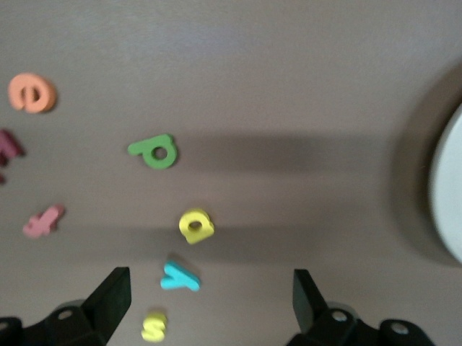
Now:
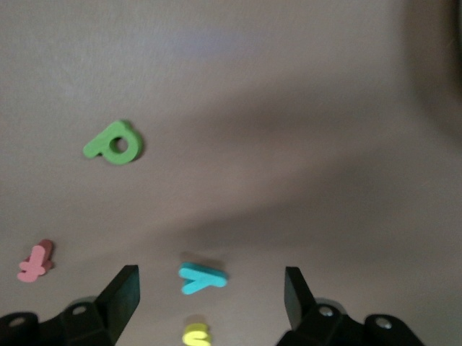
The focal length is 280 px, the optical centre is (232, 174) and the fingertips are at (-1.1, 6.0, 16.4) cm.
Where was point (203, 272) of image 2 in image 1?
[182, 273]
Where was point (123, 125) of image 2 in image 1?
[168, 139]
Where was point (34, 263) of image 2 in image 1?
[43, 221]
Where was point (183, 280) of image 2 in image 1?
[164, 275]
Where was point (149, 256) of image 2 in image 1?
[144, 246]
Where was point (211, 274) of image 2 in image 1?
[189, 277]
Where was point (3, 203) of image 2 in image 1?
[38, 162]
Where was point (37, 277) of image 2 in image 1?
[39, 234]
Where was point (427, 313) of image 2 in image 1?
out of view
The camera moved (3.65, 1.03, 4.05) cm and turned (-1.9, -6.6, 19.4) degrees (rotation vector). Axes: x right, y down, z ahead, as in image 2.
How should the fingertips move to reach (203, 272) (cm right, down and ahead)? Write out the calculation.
Same point in image 1: (182, 273)
Lens distortion: small
With the camera's turn undone = (182, 273) rotated by (1.9, 6.6, -19.4) degrees = (248, 268)
Parallax in x = 248 - 203 = 45 px
Pixels from centre = 248 - 232 = 16 px
Depth = (focal length * move right - pixels from centre * move ahead) / parallax = (280 * 3.65 - 16 * 4.05) / 45 = (1022 - 64.8) / 45 = 957.2 / 45 = 21.3 cm
Right of the camera = (x - centre x) * depth / focal length = (203 - 232) * 21.3 / 280 = -2.2 cm
Down from the camera = (y - centre y) * depth / focal length = (272 - 174) * 21.3 / 280 = 7.5 cm
Offset = (right, down, depth) - fingertips = (-2.2, 7.5, 21.3) - (-1.1, 6.0, 16.4) = (-1.1, 1.5, 4.9) cm
Is that point where the fingertips would close? no
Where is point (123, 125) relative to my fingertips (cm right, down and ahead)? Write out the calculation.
Same point in image 1: (168, 139)
Lens distortion: small
With the camera's turn undone = (168, 139) rotated by (1.9, 6.6, -19.4) degrees = (191, 148)
Parallax in x = 191 - 123 = 68 px
Pixels from centre = 191 - 232 = -41 px
Depth = (focal length * move right - pixels from centre * move ahead) / parallax = (280 * 3.65 - (-41) * 4.05) / 68 = (1022 - (-166.05)) / 68 = 1188.05 / 68 = 17.5 cm
Right of the camera = (x - centre x) * depth / focal length = (123 - 232) * 17.5 / 280 = -6.8 cm
Down from the camera = (y - centre y) * depth / focal length = (125 - 174) * 17.5 / 280 = -3.1 cm
Offset = (right, down, depth) - fingertips = (-6.8, -3.1, 17.5) - (-1.1, 6.0, 16.4) = (-5.7, -9.1, 1.1) cm
Is that point where the fingertips would close? no
